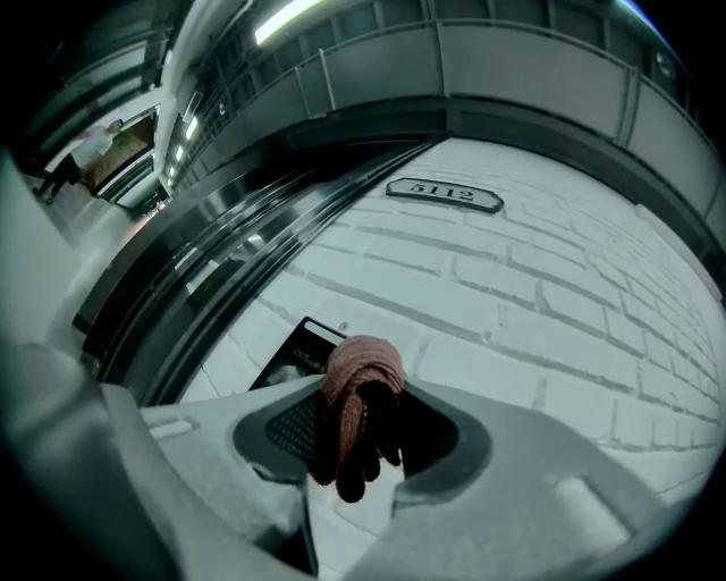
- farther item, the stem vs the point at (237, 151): not in frame
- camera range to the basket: not in this picture
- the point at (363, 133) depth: 153.2 cm
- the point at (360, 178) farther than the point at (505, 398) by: 27.4 cm
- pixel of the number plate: (444, 194)
